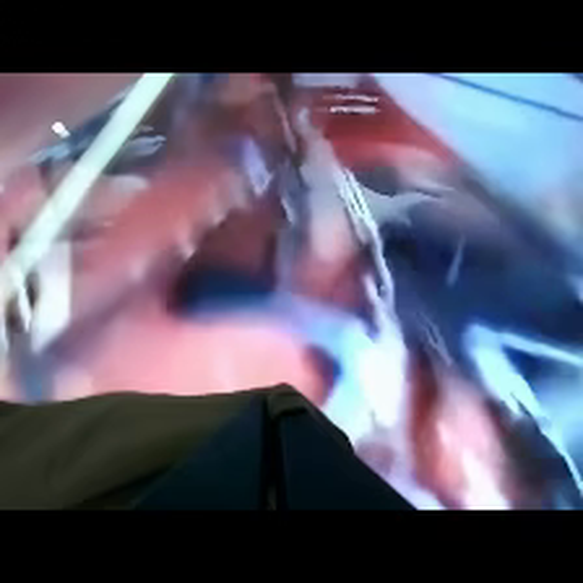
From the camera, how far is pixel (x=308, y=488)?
approx. 4.3 in
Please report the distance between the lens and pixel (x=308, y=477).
approx. 4.5 in
